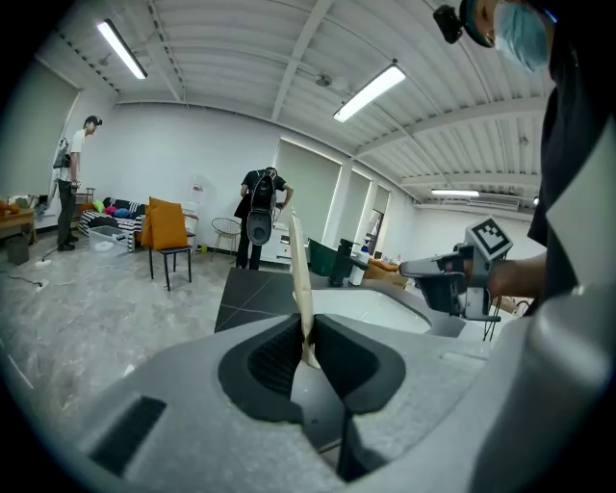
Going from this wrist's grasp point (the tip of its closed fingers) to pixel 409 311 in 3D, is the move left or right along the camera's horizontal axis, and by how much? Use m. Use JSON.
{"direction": "right", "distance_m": 0.375}

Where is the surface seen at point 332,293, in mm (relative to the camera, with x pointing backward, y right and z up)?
(-494, 84, -176)

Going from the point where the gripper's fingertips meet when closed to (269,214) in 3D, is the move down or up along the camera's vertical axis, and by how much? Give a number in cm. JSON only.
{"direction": "up", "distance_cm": 43.2}

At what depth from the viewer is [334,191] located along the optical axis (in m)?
3.36

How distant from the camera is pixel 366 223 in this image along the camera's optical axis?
12.616ft

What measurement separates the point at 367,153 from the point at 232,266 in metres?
3.47

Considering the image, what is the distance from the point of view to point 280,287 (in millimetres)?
436

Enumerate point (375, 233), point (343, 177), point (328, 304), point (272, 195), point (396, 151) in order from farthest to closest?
point (375, 233) → point (343, 177) → point (396, 151) → point (272, 195) → point (328, 304)

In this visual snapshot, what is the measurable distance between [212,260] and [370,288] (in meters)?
2.46

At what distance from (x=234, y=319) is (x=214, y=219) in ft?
8.98

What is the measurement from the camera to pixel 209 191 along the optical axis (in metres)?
2.26

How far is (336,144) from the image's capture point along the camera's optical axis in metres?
2.80

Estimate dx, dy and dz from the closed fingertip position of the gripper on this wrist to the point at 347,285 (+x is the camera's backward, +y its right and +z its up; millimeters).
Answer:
(-475, 157, -123)

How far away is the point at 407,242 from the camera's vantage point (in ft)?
15.38

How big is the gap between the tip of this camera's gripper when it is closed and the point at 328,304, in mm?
343

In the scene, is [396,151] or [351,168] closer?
[396,151]

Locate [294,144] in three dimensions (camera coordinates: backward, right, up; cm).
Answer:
(-276.3, -31.3, 211.5)

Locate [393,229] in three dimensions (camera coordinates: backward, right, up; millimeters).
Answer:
(-4254, 2694, 443)

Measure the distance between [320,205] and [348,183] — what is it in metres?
0.99

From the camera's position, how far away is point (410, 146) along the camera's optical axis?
7.182 feet

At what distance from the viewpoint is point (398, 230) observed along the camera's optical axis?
172.25 inches

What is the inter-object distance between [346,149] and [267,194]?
7.675ft

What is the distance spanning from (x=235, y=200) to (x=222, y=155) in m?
0.90

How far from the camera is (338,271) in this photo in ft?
1.83

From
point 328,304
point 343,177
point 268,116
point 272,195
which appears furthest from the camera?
point 343,177

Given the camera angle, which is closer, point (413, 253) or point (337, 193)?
point (337, 193)
